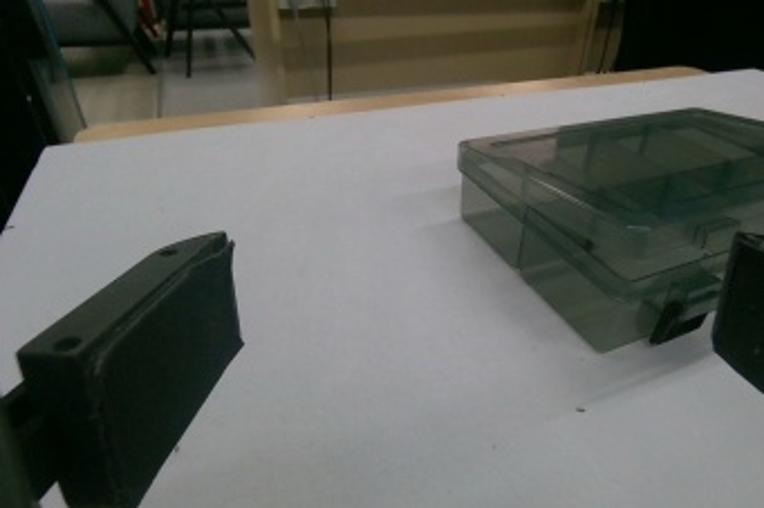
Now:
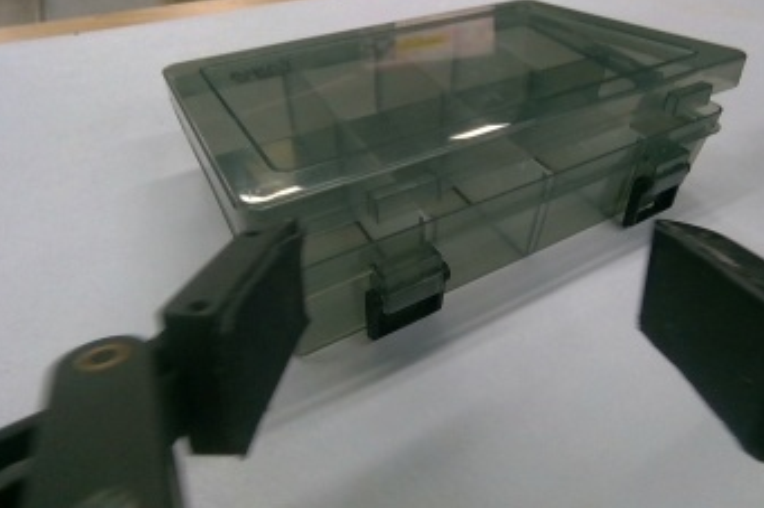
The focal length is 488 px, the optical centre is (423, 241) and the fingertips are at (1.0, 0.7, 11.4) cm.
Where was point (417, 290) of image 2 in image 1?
[703, 304]
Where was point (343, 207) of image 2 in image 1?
[682, 236]
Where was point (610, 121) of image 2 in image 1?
out of view
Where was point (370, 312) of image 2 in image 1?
[666, 319]
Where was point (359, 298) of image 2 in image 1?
[644, 311]
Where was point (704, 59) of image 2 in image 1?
out of view
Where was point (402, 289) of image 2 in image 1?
[697, 302]
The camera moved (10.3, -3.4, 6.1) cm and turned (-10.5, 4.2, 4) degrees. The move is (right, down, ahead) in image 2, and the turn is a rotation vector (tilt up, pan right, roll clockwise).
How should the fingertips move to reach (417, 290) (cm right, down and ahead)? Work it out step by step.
In image 1: (703, 304)
Lens distortion: small
With the camera's turn undone = (703, 304) rotated by (10.5, -4.2, -4) degrees = (657, 196)
Shift in x = 657 − 417 = 240 px
Pixels from centre = 657 − 423 = 234 px
Depth = (focal length × move right − pixels from centre × move ahead) / shift = (488 × 10.3 − 234 × 6.1) / 240 = (5026.4 − 1427.4) / 240 = 3599 / 240 = 15.0 cm
Right of the camera = (x − centre x) × depth / focal length = (417 − 423) × 15.0 / 488 = -0.2 cm
Down from the camera = (y − centre y) × depth / focal length = (290 − 241) × 15.0 / 488 = 1.5 cm
From the fingertips = (right, down, depth) − fingertips = (-0.2, 1.5, 15.0) − (1.0, 0.7, 11.4) = (-1.2, 0.8, 3.6) cm
Between the fingers? no
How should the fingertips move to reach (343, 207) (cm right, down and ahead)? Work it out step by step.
In image 1: (682, 236)
Lens distortion: small
With the camera's turn undone = (682, 236) rotated by (10.5, -4.2, -4) degrees = (639, 130)
Shift in x = 639 − 343 = 296 px
Pixels from centre = 639 − 423 = 216 px
Depth = (focal length × move right − pixels from centre × move ahead) / shift = (488 × 10.3 − 216 × 6.1) / 296 = (5026.4 − 1317.6) / 296 = 3708.8 / 296 = 12.5 cm
Right of the camera = (x − centre x) × depth / focal length = (343 − 423) × 12.5 / 488 = -2.0 cm
Down from the camera = (y − centre y) × depth / focal length = (207 − 241) × 12.5 / 488 = -0.9 cm
From the fingertips = (right, down, depth) − fingertips = (-2.0, -0.9, 12.5) − (1.0, 0.7, 11.4) = (-3.0, -1.6, 1.1) cm
Between the fingers? no
